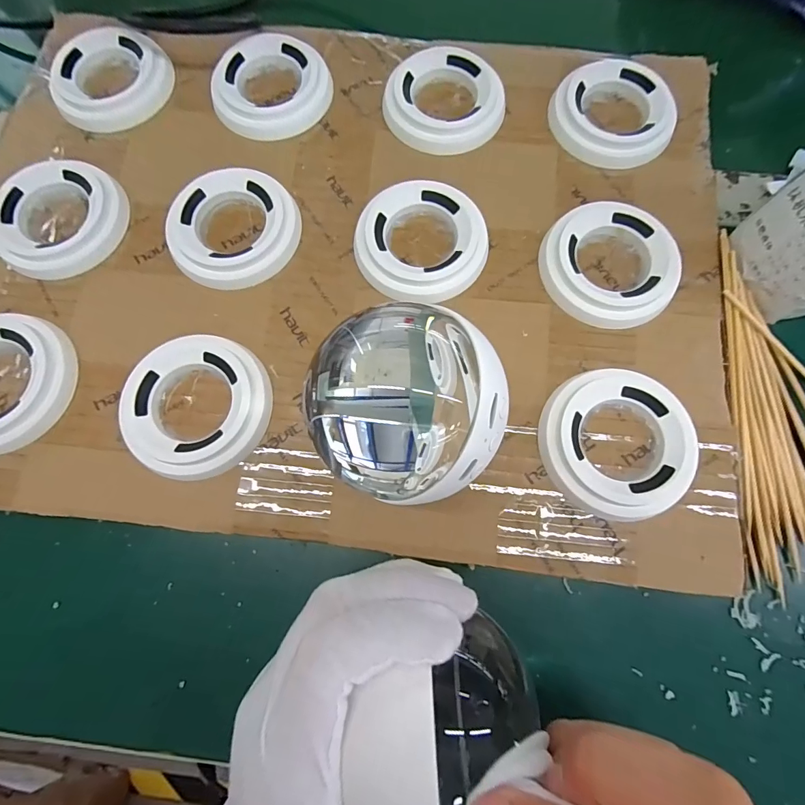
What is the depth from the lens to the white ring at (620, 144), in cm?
25.1
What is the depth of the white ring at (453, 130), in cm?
25.5
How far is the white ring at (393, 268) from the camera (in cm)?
23.0
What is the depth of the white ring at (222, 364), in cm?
20.8
